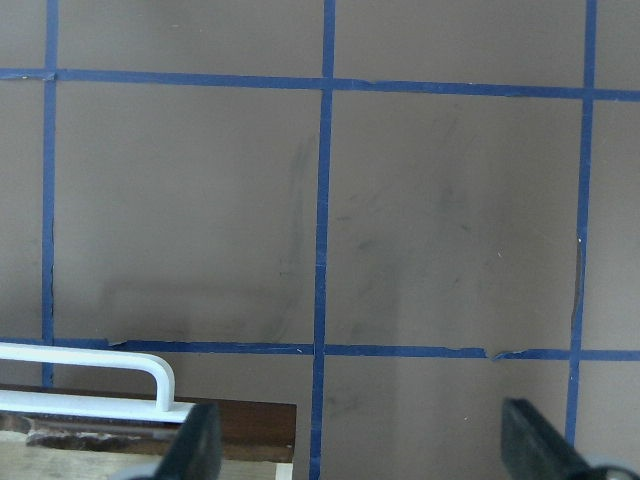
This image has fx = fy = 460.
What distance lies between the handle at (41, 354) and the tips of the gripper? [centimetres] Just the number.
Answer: 20.8
